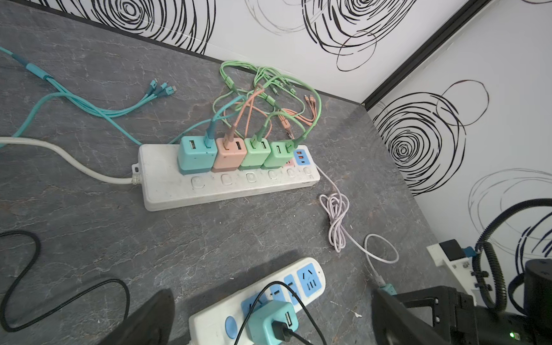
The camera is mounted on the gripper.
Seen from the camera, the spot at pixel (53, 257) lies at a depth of 20.3 cm.
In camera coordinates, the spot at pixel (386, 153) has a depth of 70.8 cm.
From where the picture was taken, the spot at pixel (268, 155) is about 32.7 cm away.
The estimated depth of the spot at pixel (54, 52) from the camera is 29.9 cm.
